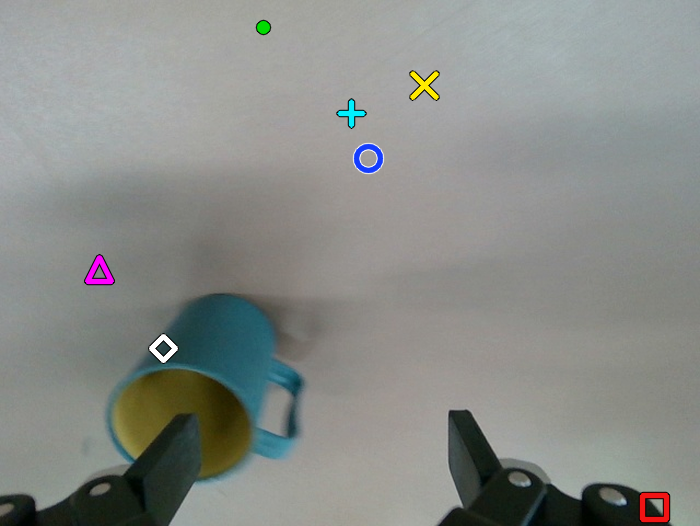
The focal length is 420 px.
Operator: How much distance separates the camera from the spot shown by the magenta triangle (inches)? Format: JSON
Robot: {"answer_in": 11.4}
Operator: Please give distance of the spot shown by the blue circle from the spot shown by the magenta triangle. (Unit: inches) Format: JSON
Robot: {"answer_in": 7.9}
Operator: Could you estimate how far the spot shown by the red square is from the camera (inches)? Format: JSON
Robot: {"answer_in": 3.6}
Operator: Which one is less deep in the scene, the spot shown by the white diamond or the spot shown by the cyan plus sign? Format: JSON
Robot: {"answer": "spot shown by the white diamond"}
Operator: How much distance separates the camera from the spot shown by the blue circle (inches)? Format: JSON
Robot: {"answer_in": 10.9}
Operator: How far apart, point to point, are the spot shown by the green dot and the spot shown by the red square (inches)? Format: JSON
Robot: {"answer_in": 10.9}
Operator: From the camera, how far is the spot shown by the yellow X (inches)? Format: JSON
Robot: {"answer_in": 10.4}
